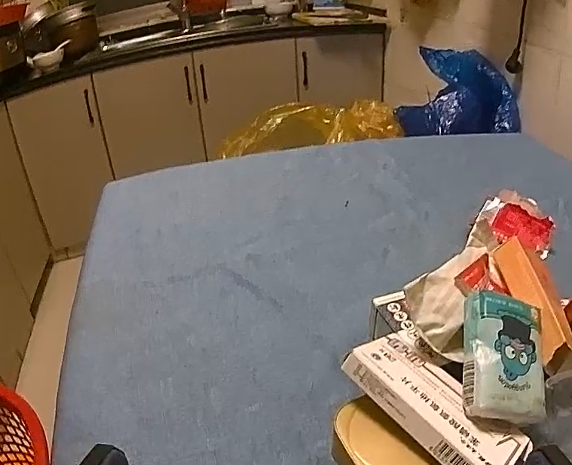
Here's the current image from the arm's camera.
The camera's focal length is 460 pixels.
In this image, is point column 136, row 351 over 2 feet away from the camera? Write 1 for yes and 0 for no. 0
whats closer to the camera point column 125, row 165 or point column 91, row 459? point column 91, row 459
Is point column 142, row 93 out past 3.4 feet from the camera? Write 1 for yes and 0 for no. 1
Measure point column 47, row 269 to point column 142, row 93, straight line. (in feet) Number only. 2.6
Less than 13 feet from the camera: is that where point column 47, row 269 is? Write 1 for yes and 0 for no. 1
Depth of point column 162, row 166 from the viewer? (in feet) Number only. 5.6
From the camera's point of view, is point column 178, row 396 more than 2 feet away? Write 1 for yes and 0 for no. 0
